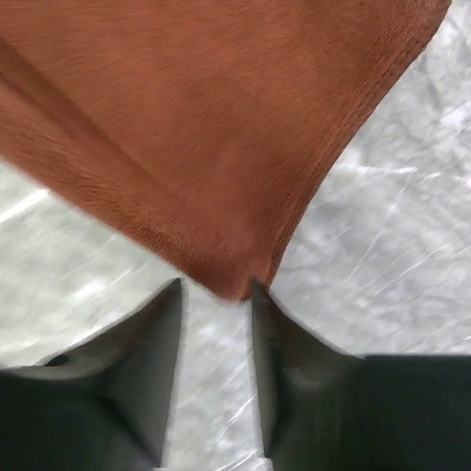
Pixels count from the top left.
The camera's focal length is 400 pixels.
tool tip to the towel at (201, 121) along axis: 5.3 centimeters
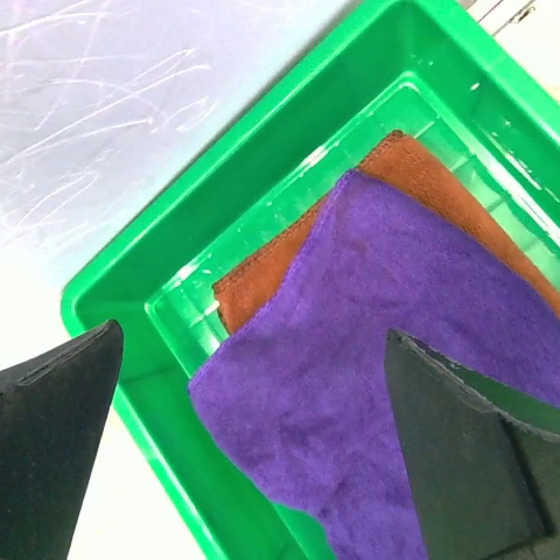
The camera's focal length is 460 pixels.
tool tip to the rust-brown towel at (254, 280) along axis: 8.4 centimeters
